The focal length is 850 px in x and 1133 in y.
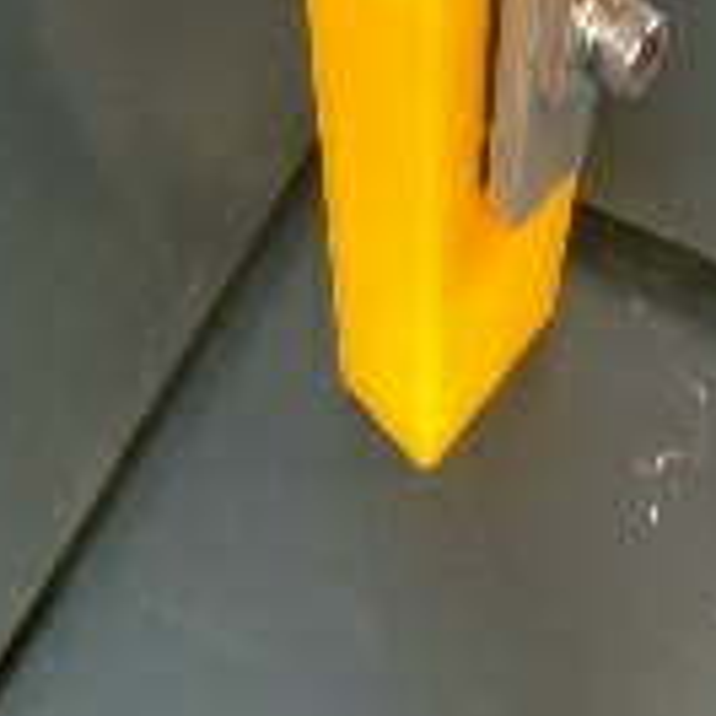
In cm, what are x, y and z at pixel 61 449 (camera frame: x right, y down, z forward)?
(-6.2, 1.4, 18.3)

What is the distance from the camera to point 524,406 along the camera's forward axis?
0.194 m

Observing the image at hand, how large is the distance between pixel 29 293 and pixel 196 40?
0.204ft

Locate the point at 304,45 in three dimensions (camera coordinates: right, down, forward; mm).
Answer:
(-14, -64, 227)

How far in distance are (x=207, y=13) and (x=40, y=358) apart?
7.6 centimetres

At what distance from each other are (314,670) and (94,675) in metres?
0.045

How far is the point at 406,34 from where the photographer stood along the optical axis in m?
0.114

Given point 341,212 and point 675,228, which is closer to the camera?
point 341,212

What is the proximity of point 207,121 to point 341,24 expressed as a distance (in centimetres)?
8.9

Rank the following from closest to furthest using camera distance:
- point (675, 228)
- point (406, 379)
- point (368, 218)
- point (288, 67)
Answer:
point (368, 218) < point (406, 379) < point (675, 228) < point (288, 67)

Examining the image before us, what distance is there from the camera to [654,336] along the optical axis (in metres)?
0.197

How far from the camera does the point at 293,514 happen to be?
0.188 m

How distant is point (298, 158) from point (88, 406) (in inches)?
2.90

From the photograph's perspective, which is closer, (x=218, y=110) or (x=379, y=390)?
(x=379, y=390)

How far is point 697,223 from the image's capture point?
19.2 centimetres

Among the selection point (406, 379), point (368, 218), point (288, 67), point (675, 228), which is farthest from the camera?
point (288, 67)

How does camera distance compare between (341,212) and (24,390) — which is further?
(24,390)

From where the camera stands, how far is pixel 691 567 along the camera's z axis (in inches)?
6.75

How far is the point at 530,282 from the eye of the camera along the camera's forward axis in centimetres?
18.2

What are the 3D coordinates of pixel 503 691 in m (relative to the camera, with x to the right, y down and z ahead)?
(0.029, 0.049, 0.166)

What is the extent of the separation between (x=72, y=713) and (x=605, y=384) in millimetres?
125

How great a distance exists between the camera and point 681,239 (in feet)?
0.637

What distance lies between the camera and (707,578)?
0.170 meters
